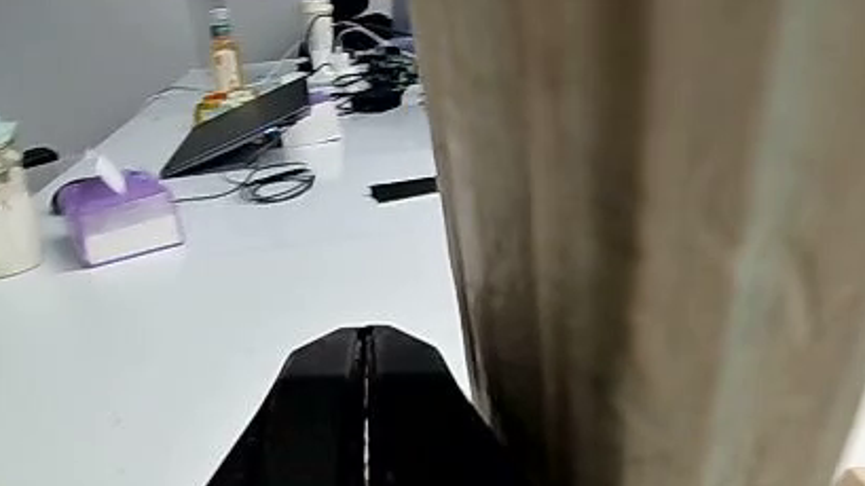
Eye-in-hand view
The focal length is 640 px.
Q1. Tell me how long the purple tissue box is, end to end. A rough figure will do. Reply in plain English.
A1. The length of the purple tissue box is about 102mm.

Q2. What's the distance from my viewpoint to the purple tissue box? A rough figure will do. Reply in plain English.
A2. Along the camera's viewing axis, the purple tissue box is 630mm out.

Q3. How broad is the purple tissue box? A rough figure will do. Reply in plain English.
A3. For the purple tissue box, the width is 66mm.

